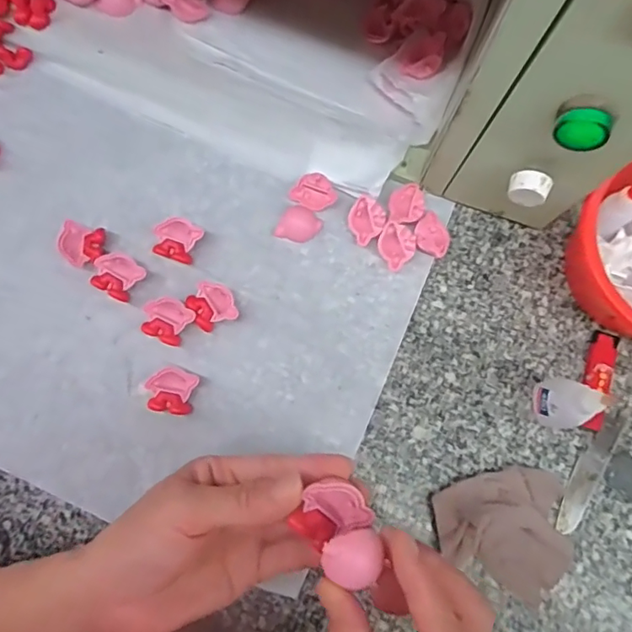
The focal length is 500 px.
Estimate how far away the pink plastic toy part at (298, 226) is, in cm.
40.7
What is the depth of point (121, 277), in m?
0.387
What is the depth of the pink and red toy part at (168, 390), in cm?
37.7
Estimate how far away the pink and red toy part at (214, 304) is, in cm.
38.9
